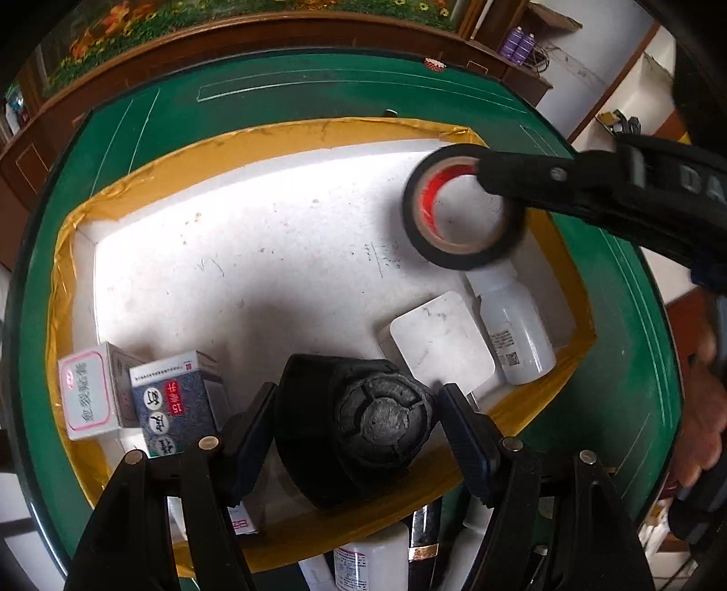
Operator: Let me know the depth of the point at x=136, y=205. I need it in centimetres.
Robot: 11.8 cm
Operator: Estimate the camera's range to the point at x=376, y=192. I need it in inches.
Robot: 6.7 in
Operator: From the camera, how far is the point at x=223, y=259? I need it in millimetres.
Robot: 140 mm
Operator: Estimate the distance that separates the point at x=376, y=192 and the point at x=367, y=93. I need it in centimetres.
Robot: 19.8 cm
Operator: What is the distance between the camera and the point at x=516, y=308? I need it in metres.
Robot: 0.137 m
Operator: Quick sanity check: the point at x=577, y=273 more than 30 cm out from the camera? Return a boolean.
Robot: False
